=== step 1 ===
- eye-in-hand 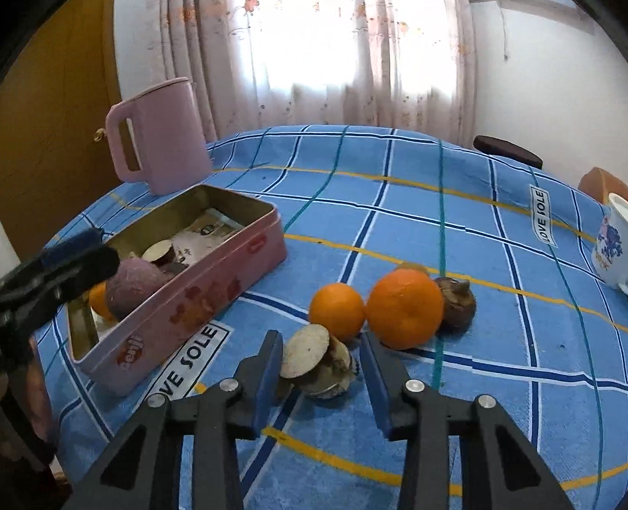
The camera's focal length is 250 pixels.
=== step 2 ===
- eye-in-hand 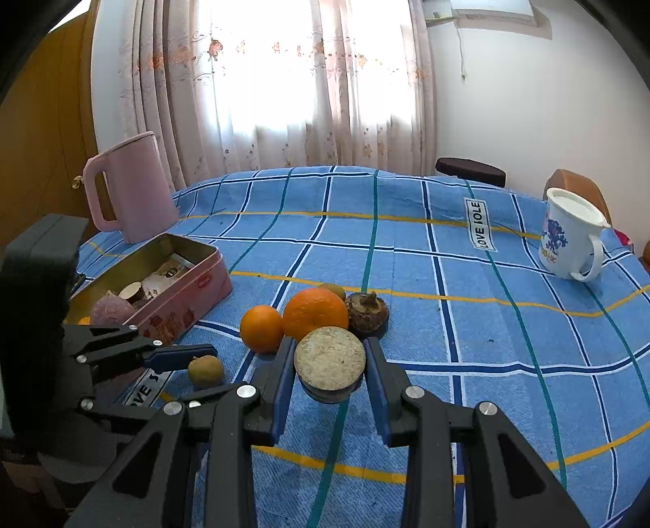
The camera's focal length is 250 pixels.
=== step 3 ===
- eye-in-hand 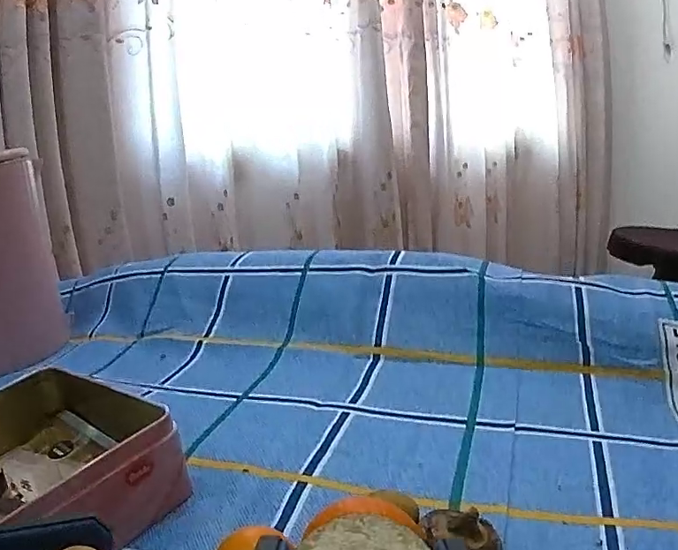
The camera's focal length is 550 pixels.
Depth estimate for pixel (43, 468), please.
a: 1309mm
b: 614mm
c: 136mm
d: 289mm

d: 289mm

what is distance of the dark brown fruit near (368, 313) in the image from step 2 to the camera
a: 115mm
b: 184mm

b: 184mm

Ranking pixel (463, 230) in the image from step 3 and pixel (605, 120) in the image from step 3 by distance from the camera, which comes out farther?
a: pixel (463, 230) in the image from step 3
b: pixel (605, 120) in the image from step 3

b: pixel (605, 120) in the image from step 3

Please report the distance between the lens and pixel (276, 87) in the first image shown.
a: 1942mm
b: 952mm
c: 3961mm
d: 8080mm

b: 952mm

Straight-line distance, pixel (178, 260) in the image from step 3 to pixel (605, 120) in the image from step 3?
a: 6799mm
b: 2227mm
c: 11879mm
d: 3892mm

b: 2227mm

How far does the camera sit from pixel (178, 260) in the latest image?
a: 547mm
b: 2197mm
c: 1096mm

a: 547mm

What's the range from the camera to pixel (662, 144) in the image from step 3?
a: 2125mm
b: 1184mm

a: 2125mm

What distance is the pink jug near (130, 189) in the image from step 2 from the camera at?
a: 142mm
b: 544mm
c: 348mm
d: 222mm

c: 348mm

